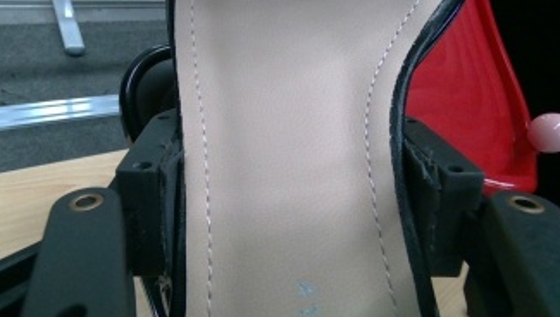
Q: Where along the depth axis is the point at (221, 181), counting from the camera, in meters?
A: 0.084 meters
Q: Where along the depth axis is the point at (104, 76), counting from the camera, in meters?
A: 1.373 meters
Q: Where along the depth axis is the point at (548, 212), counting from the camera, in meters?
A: 0.072 meters
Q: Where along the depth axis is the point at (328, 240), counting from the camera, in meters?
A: 0.082 meters
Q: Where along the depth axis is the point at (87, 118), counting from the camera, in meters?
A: 1.245 meters
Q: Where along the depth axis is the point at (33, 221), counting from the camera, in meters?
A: 0.425 meters
